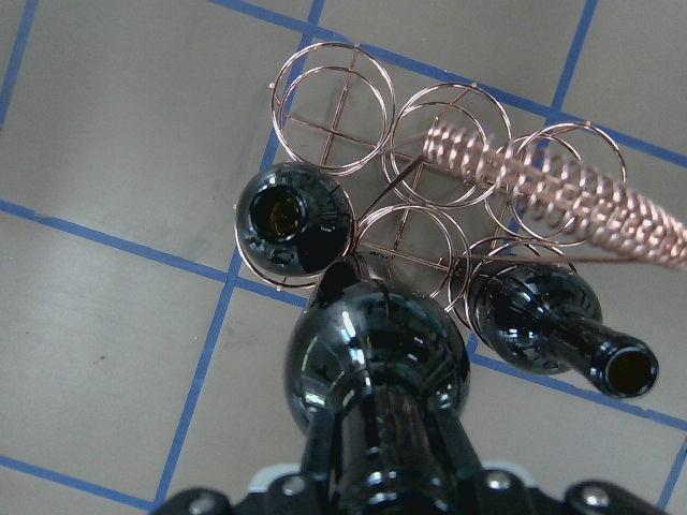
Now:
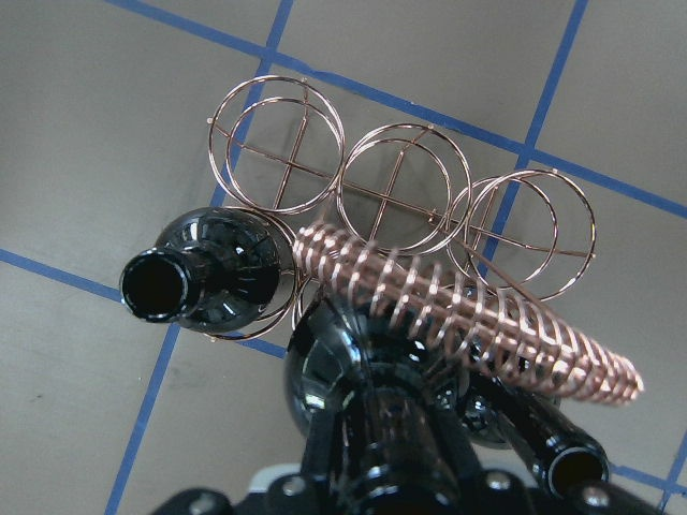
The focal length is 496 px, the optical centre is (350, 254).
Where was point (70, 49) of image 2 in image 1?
[123, 30]
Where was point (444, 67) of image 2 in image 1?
[475, 36]
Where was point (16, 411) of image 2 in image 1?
[80, 372]
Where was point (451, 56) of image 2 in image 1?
[480, 26]
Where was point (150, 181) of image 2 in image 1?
[202, 152]
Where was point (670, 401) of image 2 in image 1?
out of view
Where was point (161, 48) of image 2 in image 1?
[209, 26]
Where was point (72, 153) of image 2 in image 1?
[128, 128]
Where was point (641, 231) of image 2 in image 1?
[662, 186]
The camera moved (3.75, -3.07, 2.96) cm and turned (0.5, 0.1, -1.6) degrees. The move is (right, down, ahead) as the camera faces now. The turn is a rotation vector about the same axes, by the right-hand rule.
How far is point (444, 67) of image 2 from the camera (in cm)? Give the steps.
Same point in image 1: (475, 36)
Lens distortion: small
Without the rotation = (475, 36) rotated by (-0.5, -0.1, 1.6) degrees = (480, 45)
Shift in x = 480 − 444 = 36 px
Pixels from centre = 480 − 350 = 130 px
Depth = (focal length × move right − pixels from centre × move ahead) / shift = (496 × 3.75 − 130 × 2.96) / 36 = (1860 − 384.8) / 36 = 1475.2 / 36 = 41.0 cm
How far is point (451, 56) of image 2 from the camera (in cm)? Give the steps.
Same point in image 1: (480, 26)
Lens distortion: small
Without the rotation = (480, 26) rotated by (-0.5, -0.1, 1.6) degrees = (485, 35)
Shift in x = 485 − 451 = 34 px
Pixels from centre = 485 − 350 = 135 px
Depth = (focal length × move right − pixels from centre × move ahead) / shift = (496 × 3.75 − 135 × 2.96) / 34 = (1860 − 399.6) / 34 = 1460.4 / 34 = 43.0 cm
